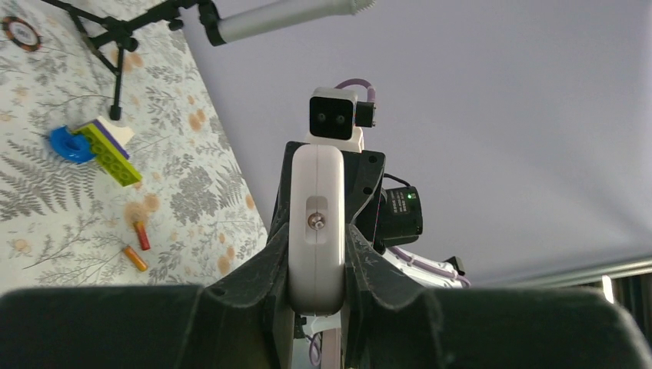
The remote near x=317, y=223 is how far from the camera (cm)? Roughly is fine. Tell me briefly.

The z-distance from the camera to the remote near x=317, y=223 is 10 cm.

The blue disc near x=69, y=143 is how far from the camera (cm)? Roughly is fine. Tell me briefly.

The z-distance from the camera to the blue disc near x=69, y=143 is 40 cm.

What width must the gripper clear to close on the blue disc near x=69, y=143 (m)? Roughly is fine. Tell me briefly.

The span of the blue disc near x=69, y=143 from edge to edge is 0.03 m.

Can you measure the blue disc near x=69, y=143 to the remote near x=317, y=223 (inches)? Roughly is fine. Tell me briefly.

The distance of the blue disc near x=69, y=143 from the remote near x=317, y=223 is about 17 in.

